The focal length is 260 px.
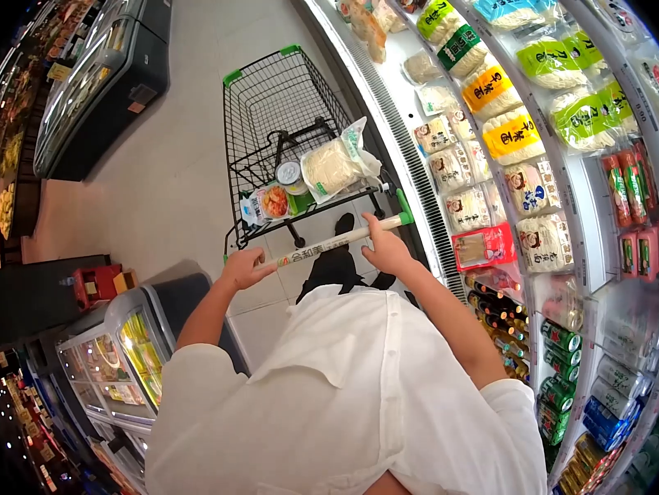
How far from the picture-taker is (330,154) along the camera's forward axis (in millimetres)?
719

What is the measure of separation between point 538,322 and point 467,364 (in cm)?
50.0

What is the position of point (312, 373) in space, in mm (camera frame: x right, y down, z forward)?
(-18, 135, 251)

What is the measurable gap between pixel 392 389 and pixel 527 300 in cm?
70.6

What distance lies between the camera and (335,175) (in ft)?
2.342

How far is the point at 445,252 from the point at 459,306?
27.36 inches

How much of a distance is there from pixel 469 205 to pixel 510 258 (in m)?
0.286

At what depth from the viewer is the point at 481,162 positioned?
829 mm

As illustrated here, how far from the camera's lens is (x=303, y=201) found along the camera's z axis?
0.870 metres

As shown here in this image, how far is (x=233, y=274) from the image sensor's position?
631mm

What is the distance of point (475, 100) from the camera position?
58.3 cm

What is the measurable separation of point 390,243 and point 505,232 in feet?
2.106

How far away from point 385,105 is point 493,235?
0.754 metres

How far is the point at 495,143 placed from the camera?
58.2 centimetres

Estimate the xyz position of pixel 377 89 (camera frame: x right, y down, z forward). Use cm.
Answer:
(23.0, -76.7, 104.9)

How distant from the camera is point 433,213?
3.428ft

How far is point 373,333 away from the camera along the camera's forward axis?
34.9cm

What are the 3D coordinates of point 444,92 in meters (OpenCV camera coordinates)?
(0.531, -0.726, 0.934)
